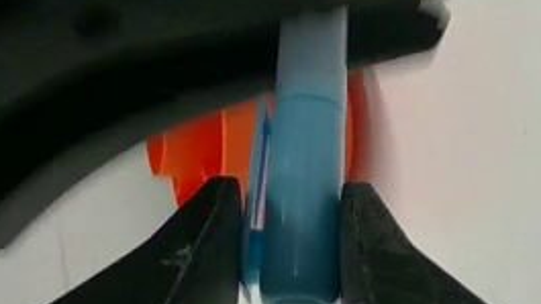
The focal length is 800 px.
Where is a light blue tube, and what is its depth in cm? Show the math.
Position in the image: (307, 133)
Edge pixels: (267, 169), (343, 172)
Size in pixels = sqrt((343 - 267)^2 + (172 - 169)^2) = 76 px
Actual size: about 1.4 cm
Depth = focal length * actual size / size in pixels = 800 * 1.4 / 76 = 14.7 cm
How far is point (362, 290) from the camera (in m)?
0.096
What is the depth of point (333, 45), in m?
0.165
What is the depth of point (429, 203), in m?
0.419
